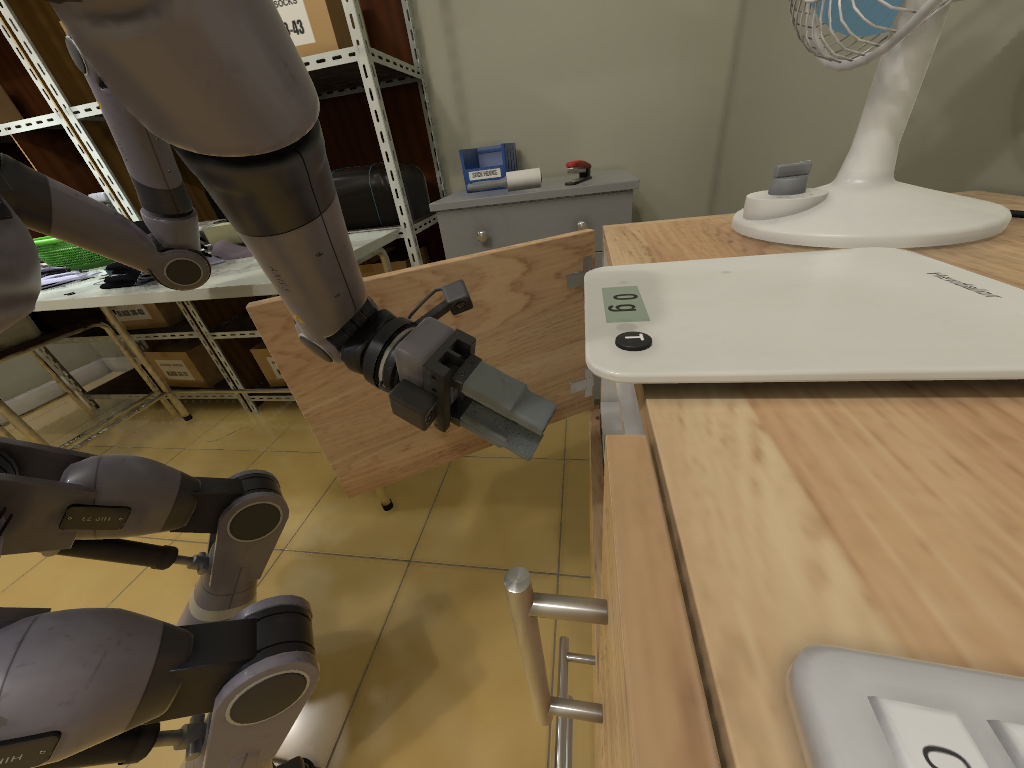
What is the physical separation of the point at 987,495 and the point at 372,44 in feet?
5.721

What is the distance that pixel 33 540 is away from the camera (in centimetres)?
49.3

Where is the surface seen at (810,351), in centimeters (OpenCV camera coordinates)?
(13.2, -1.4, 16.1)

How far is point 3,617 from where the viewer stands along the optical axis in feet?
1.140

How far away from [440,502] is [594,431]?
700 millimetres

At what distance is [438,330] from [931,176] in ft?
2.327

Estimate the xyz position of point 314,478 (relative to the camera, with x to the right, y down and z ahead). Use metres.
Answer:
(-0.712, 0.341, 1.314)

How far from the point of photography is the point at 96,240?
0.555 meters

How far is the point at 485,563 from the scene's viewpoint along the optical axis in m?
0.965

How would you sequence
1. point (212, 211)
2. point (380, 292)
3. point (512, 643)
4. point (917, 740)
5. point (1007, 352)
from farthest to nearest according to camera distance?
point (212, 211) → point (512, 643) → point (380, 292) → point (1007, 352) → point (917, 740)

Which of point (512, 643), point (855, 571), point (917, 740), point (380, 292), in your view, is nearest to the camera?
point (917, 740)

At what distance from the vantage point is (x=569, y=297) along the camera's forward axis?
552 mm

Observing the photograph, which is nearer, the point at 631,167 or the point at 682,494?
the point at 682,494

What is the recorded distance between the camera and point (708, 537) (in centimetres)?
11.3

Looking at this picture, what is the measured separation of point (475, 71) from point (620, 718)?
64.82 inches

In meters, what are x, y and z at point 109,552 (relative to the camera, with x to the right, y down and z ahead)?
(-0.642, 0.269, 0.581)

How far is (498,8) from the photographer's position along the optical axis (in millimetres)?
1157

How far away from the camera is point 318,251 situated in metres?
0.228

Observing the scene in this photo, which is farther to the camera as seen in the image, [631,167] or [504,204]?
[631,167]

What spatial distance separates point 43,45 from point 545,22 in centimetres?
150.9

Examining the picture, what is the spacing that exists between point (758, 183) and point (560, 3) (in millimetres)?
831

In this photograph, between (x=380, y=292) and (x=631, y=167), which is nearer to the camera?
(x=380, y=292)

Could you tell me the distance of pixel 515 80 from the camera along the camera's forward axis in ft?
4.098
